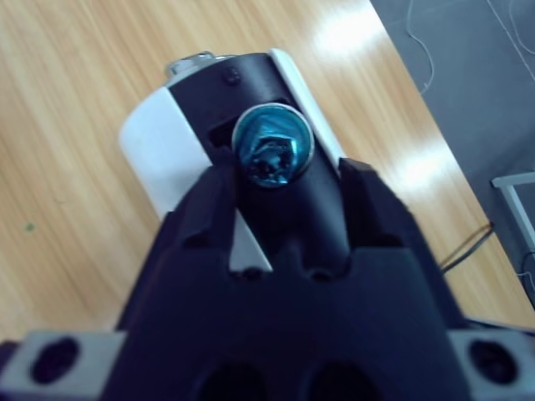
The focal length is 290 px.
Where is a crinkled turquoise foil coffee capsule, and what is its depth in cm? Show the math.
Location: (272, 143)
Endpoints: (250, 108), (295, 177)
Apparent size = √((295 − 250)² + (177 − 108)²) = 82 px
True size ≈ 3.4 cm
Distance from the camera = focal length × true size / apparent size = 290 × 3.4 / 82 = 12.0 cm
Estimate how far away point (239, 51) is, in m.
0.364
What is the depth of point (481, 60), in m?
1.782
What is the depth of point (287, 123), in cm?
12.3
